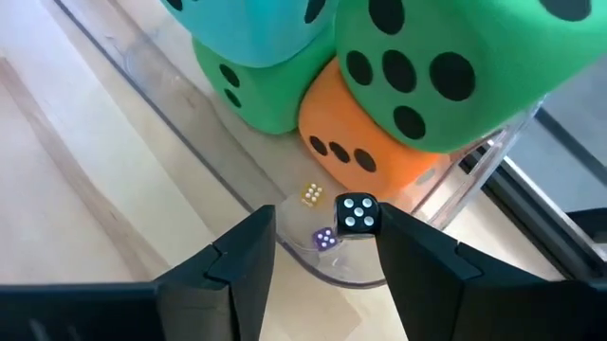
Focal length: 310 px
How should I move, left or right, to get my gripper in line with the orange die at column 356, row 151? Confirmed: right.
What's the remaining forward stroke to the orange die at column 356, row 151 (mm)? 73 millimeters in the pointing direction.
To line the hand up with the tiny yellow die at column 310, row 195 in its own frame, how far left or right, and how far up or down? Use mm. In the gripper frame, pointing the fingers straight at the tiny yellow die at column 310, row 195 calls for a shift of 4 millimeters left and 43 millimeters down.
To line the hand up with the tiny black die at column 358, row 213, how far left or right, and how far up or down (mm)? Move the gripper 9 millimeters right and 5 millimeters up.
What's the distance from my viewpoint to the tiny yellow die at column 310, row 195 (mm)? Roughly 230 millimeters.
